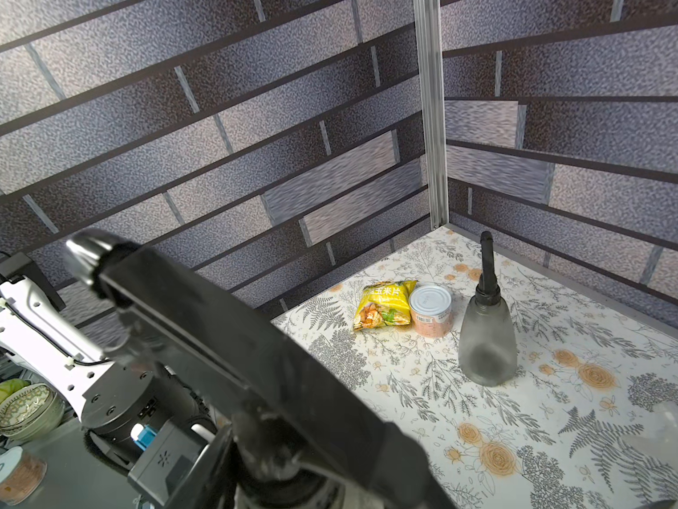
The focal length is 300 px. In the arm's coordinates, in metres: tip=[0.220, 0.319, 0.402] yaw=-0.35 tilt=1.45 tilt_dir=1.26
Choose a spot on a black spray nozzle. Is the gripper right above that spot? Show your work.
Black spray nozzle: at (487, 294)
Going straight down, the gripper lands at: (307, 440)
Offset right in the picture ≈ 0.190 m
Offset up in the picture ≈ 0.276 m
Picture right, in the arm's axes = (cos(yaw), sin(yaw)) = (cos(-0.35), sin(-0.35)) = (0.939, -0.343)
Picture up, in the arm's axes = (-sin(yaw), cos(yaw)) = (0.343, 0.939)
Move = offset right × picture right + offset up × picture up = 0.190 × (0.939, -0.343) + 0.276 × (0.343, 0.939) = (0.273, 0.194) m
Goal = tip + move = (0.220, 0.319) + (0.273, 0.194) = (0.493, 0.513) m
Distance to move = √(0.273² + 0.194²) = 0.335 m
Lined up (within 0.02 m)? 0.335 ≥ 0.02, so no
